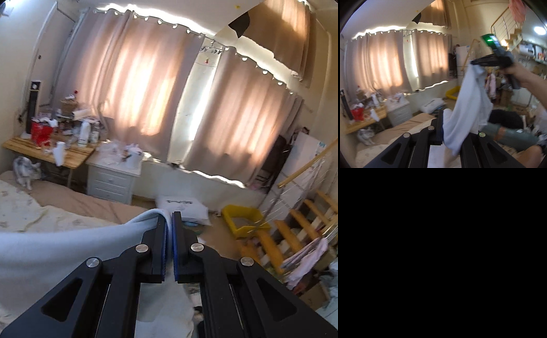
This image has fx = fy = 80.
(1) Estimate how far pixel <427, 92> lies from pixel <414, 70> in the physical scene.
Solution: about 0.66m
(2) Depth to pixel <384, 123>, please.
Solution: about 1.07m
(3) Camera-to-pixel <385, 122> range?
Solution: about 1.07m
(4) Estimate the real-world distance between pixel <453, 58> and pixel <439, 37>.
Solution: about 0.89m
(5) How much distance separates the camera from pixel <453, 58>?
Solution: about 2.65m
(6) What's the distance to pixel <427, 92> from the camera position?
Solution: about 2.08m
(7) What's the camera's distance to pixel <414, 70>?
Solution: about 1.77m
